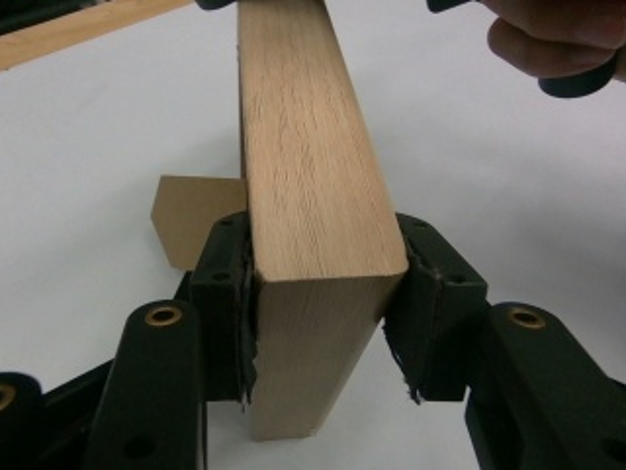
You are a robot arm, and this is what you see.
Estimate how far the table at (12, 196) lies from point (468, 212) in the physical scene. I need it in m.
0.263
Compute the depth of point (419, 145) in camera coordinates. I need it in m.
0.294
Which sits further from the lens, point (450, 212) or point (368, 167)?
point (450, 212)
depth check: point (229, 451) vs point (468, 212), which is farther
point (468, 212)
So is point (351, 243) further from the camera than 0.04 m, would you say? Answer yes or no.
yes
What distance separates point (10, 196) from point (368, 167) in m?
0.232
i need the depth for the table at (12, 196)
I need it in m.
0.227
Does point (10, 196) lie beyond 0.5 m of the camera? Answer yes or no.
no
